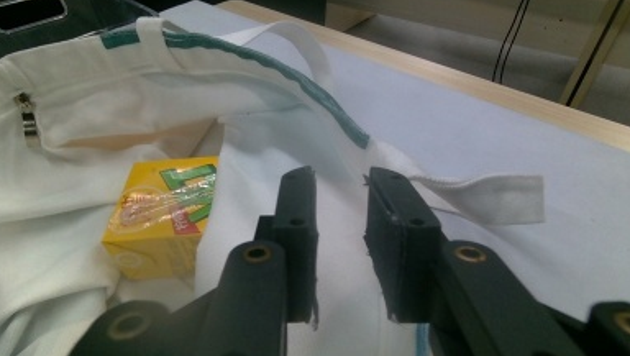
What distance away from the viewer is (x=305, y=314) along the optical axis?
0.081m

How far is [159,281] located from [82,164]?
126 millimetres

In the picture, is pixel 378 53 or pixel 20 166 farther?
pixel 378 53

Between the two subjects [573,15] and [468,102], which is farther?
[573,15]

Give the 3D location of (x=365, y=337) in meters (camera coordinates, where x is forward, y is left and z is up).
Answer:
(0.126, -0.018, -0.056)

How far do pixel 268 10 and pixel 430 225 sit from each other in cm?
59.1

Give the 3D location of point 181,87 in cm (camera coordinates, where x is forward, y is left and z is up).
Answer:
(24.3, 9.2, 6.2)

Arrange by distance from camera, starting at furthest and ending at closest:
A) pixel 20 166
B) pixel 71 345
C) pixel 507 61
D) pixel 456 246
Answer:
pixel 507 61
pixel 20 166
pixel 71 345
pixel 456 246

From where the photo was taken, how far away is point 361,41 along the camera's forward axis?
475 mm

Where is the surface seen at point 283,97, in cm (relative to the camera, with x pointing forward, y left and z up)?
(23.1, 2.1, 5.2)

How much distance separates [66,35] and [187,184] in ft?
1.426

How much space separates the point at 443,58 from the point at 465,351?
1.623 meters

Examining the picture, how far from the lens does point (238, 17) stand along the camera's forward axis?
524 millimetres

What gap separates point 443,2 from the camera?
1.235 metres

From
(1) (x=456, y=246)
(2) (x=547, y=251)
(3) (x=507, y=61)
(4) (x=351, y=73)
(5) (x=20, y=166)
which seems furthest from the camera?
(3) (x=507, y=61)

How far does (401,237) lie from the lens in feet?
0.243

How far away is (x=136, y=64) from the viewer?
236mm

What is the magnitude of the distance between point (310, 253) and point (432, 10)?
55.67 inches

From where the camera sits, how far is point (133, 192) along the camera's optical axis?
210 millimetres

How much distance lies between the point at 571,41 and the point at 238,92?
1.305 metres

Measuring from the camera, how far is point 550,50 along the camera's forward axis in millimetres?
1178

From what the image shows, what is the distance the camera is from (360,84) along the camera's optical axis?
1.205ft

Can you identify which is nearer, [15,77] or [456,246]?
[456,246]
